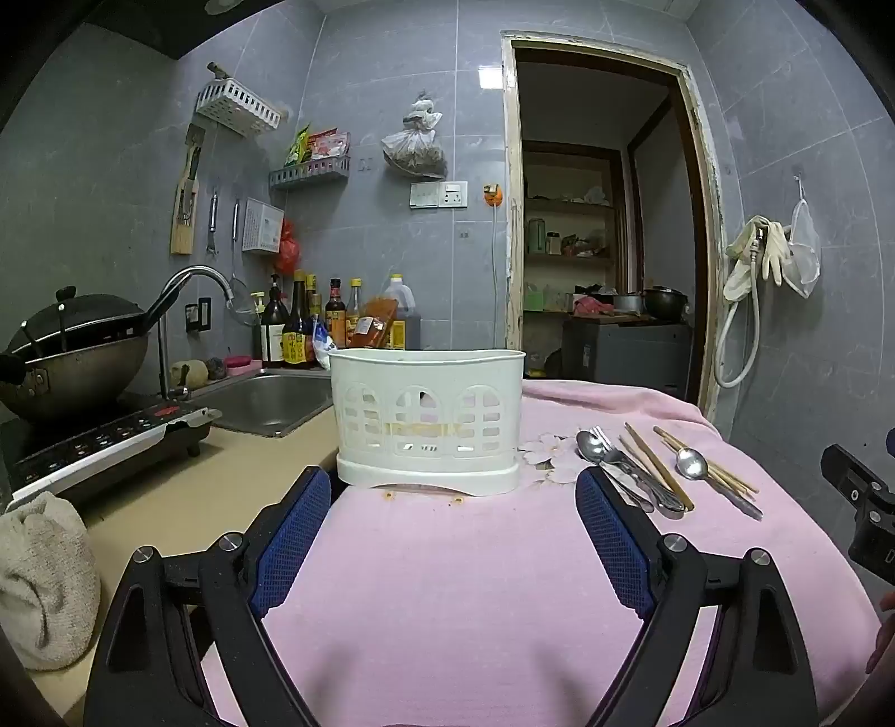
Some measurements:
Q: To place the pink cloth seen at x=448, y=588 at the white holder seen at x=428, y=423, would a person move it down or up in the picture?
A: down
B: up
A: B
Q: Moving the bottles so it sits at the white holder seen at x=428, y=423: farther from the camera, or closer to the camera?
A: farther
B: closer
A: B
Q: If the robot picked up the bottles, which horizontal direction would it need to carry it to reach the white holder seen at x=428, y=423?
A: right
B: left
A: A
Q: In terms of the image's left and right, which way does the pink cloth seen at x=448, y=588 go to reach the bottles?
A: left
B: right
A: A
Q: Robot gripper fingers open to 41 centimetres: is the white holder seen at x=428, y=423 narrow enough to fit between them?
A: Yes
B: No
A: A
Q: Okay, so there's the white holder seen at x=428, y=423. Is the pink cloth seen at x=448, y=588 closer to the camera than that, or farther?
A: closer
B: farther
A: A
Q: With respect to the picture, does the pink cloth seen at x=448, y=588 head down or up to reach the bottles?
A: down
B: up
A: B
